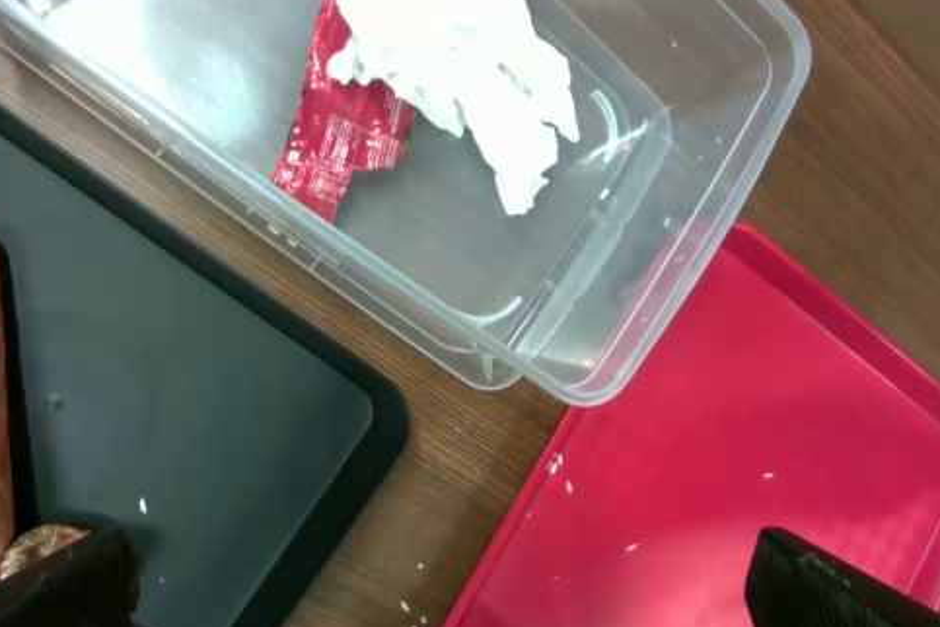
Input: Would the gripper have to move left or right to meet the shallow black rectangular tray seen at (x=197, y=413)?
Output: Left.
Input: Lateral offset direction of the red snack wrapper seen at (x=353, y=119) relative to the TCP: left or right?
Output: Left.
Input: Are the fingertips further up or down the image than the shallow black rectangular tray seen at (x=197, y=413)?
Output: Down.
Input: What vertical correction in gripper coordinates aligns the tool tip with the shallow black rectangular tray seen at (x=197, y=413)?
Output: Down 8.9 cm.
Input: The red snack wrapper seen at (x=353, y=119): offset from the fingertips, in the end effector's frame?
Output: Left 4.3 cm; up 3.5 cm; forward 23.0 cm.
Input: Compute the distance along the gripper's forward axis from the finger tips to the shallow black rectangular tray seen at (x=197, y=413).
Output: ~17.7 cm.
